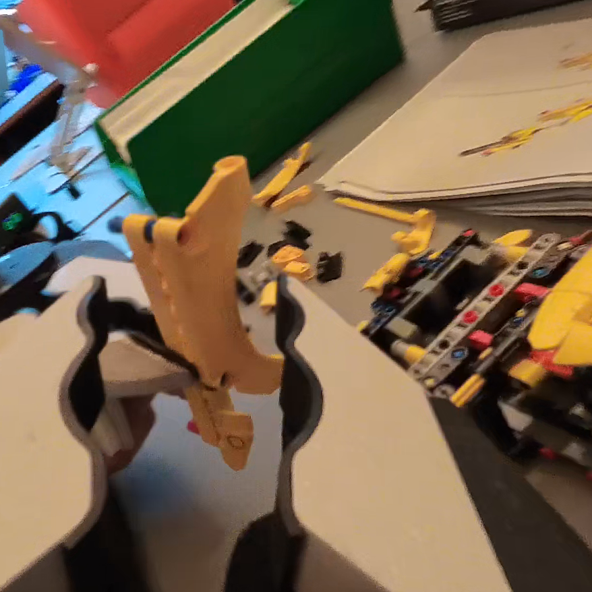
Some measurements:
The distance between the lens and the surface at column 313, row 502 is 7.4 centimeters.
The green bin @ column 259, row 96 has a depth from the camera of 49.8 centimeters.
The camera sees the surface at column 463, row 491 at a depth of 7.9 centimeters.
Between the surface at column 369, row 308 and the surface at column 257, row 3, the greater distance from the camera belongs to the surface at column 257, row 3.
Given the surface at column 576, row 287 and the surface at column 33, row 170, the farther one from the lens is the surface at column 33, row 170.
